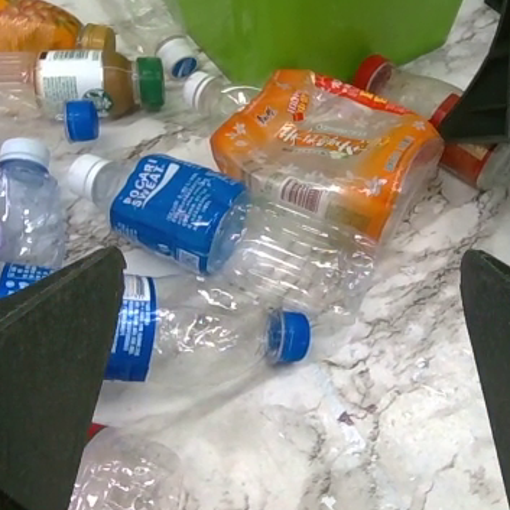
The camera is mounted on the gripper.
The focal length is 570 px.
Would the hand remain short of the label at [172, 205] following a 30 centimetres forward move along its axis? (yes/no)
no
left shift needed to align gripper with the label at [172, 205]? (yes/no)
yes
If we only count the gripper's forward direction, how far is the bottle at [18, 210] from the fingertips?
14.5 centimetres
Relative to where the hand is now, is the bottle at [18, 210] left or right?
left
